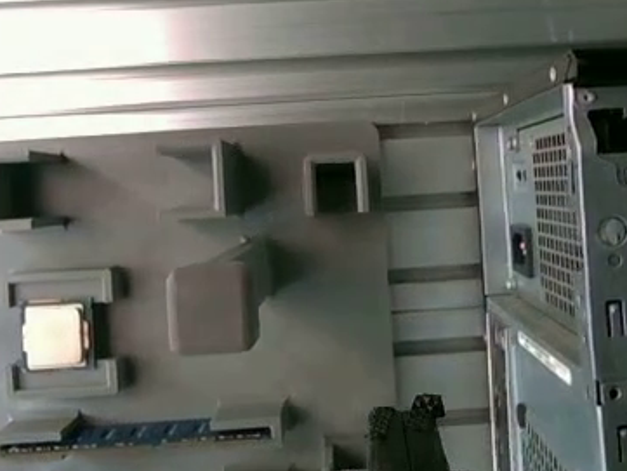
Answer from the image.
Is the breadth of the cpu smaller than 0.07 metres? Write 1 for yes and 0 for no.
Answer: 1
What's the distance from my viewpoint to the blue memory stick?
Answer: Looks like 0.354 metres.
